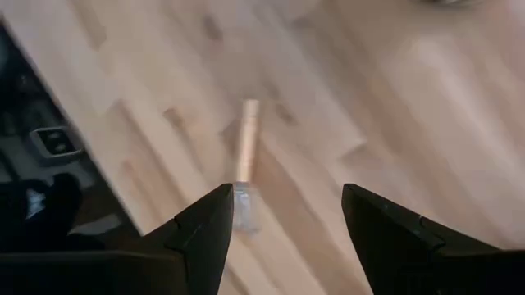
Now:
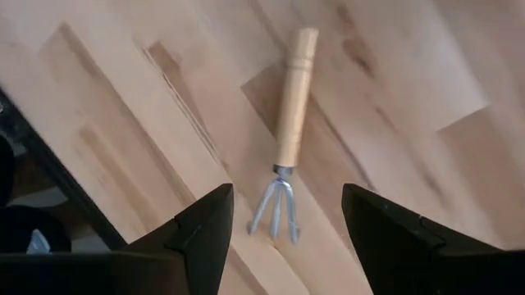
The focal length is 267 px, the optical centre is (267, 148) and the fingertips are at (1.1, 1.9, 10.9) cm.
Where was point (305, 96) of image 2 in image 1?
[254, 138]
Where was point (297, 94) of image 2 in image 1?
[248, 137]
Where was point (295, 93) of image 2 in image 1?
[247, 136]
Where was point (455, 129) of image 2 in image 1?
[348, 157]
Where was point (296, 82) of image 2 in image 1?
[247, 130]
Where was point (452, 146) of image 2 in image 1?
[348, 168]
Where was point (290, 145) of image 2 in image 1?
[245, 168]
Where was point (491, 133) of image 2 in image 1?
[371, 159]
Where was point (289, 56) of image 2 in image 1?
[243, 115]
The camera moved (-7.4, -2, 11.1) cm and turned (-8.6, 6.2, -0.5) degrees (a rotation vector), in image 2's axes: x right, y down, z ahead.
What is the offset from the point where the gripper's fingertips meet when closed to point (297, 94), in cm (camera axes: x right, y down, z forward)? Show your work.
Match in image 1: (248, 137)
Lens distortion: small
With the camera's turn undone = (248, 137) rotated by (8.6, -6.2, 0.5) degrees = (218, 96)
Disparity in x = 218 - 297 = -79 px
Pixels from centre = 218 - 267 = -49 px
Depth = (focal length * move right - pixels from centre * move ahead) / disparity = (267 * (-7.4) - (-49) * 11.1) / (-79) = (-1975.8 - (-543.9)) / (-79) = -1431.9 / (-79) = 18.1 cm
Right of the camera = (x - centre x) * depth / focal length = (297 - 267) * 18.1 / 267 = 2.0 cm
Down from the camera = (y - centre y) * depth / focal length = (94 - 148) * 18.1 / 267 = -3.7 cm
From the fingertips = (right, down, depth) - fingertips = (2.0, -3.7, 18.1) - (1.1, 1.9, 10.9) = (0.9, -5.6, 7.2) cm
Between the fingers? no
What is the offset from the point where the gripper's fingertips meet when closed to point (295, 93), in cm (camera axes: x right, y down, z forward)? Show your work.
Match in image 1: (247, 136)
Lens distortion: small
With the camera's turn undone = (247, 136) rotated by (8.6, -6.2, 0.5) degrees = (217, 94)
Disparity in x = 217 - 295 = -78 px
Pixels from centre = 217 - 267 = -50 px
Depth = (focal length * move right - pixels from centre * move ahead) / disparity = (267 * (-7.4) - (-50) * 11.1) / (-78) = (-1975.8 - (-555)) / (-78) = -1420.8 / (-78) = 18.2 cm
Right of the camera = (x - centre x) * depth / focal length = (295 - 267) * 18.2 / 267 = 1.9 cm
Down from the camera = (y - centre y) * depth / focal length = (93 - 148) * 18.2 / 267 = -3.7 cm
From the fingertips = (right, down, depth) - fingertips = (1.9, -3.7, 18.2) - (1.1, 1.9, 10.9) = (0.8, -5.6, 7.3) cm
Between the fingers? no
